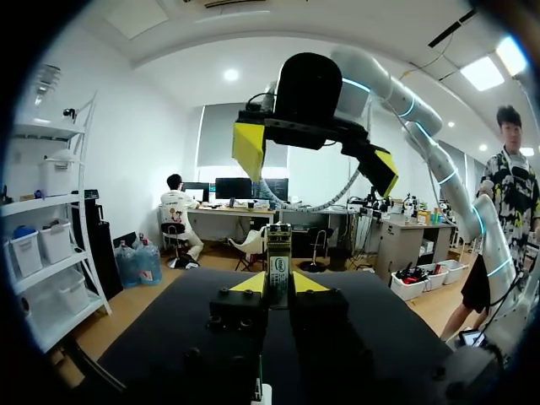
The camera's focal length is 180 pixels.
Question: depth of the optical module near [278, 264]
Report lengths in meters. Tell me briefly.
Answer: Looks like 0.10 m.

Question: how far is it the surface at [298, 186] to the optical module near [278, 264]
Report lengths in meters. Tell me briefly.
Answer: Estimated: 2.80 m.

Question: From where this photo was taken, how far away is the surface at [176, 116] (meters)? Tell me briefly.
Answer: Close to 2.44 m.

Question: Of the surface at [198, 192] and the surface at [164, 213], which lies nearer to the camera? Tell me briefly.
Answer: The surface at [164, 213], I think.

Question: depth from camera for the surface at [163, 93]
Report lengths in meters. Answer in a sentence.
Answer: That's 1.91 m.

Question: Work out how far the surface at [298, 186] is from the camera's viewpoint. Report lengths in meters. Answer in a sentence.
Answer: I'd estimate 2.86 m.

Question: From this vantage point, how far off is the surface at [153, 112] (meters)? Tell me briefly.
Answer: 1.84 m, roughly.

Question: Camera-to-surface at [366, 265] range (meters)? Tell me briefly.
Answer: 2.22 m from the camera.

